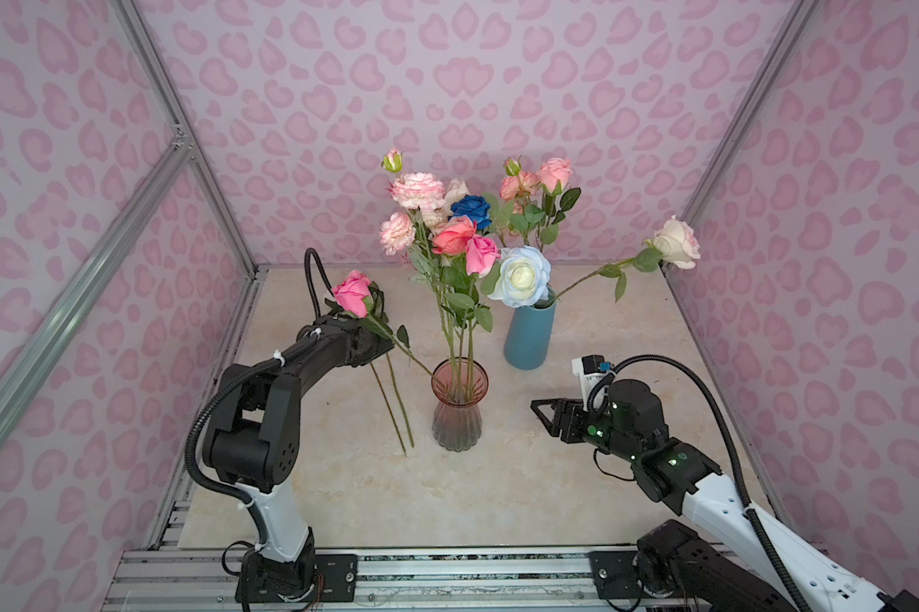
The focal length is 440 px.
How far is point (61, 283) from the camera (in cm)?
66.6
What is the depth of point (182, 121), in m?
0.915
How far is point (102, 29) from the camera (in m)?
0.732
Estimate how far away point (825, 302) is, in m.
0.779
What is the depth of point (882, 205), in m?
0.682
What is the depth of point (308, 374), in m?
0.583
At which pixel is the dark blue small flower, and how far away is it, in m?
(475, 207), 0.687 m
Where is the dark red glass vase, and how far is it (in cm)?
(459, 384), 79.8 cm
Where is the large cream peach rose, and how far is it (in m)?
(457, 190), 0.748 m
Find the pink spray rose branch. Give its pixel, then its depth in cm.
(537, 212), 78.7 cm
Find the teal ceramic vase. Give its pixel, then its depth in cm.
(528, 339), 98.8 cm
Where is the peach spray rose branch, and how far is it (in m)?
(436, 217), 0.715 m
